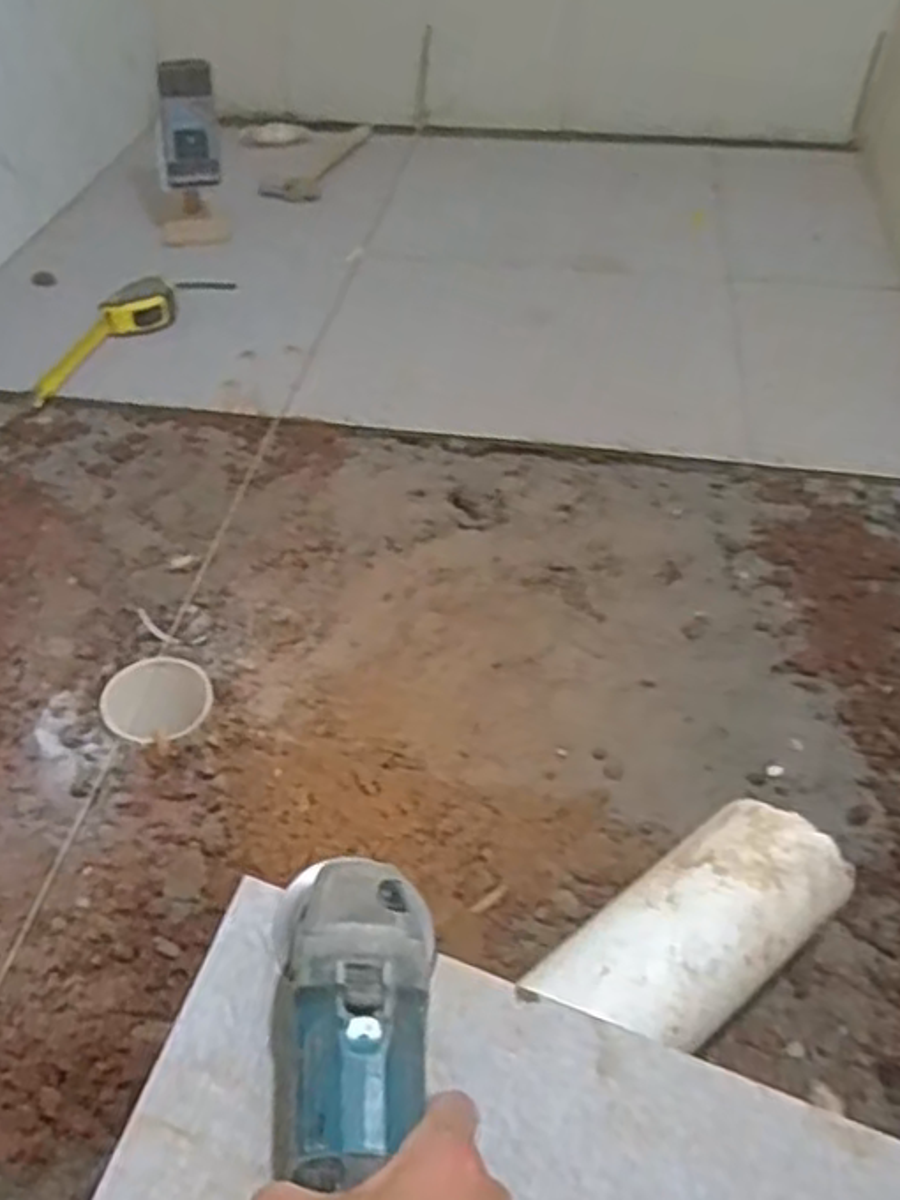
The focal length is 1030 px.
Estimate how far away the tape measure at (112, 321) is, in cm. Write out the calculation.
Edge pixels: (33, 388), (175, 298)
Physical size across the view ≈ 20.8 cm
Apparent size = √((175 - 33)² + (388 - 298)²) = 168 px
Depth = focal length × physical size / apparent size = 1030 × 20.8 / 168 = 127.5 cm
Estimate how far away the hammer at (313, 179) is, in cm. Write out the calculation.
Edge pixels: (258, 194), (373, 129)
Physical size across the view ≈ 22.4 cm
Apparent size = √((373 - 258)² + (194 - 129)²) = 132 px
Depth = focal length × physical size / apparent size = 1030 × 22.4 / 132 = 174.8 cm
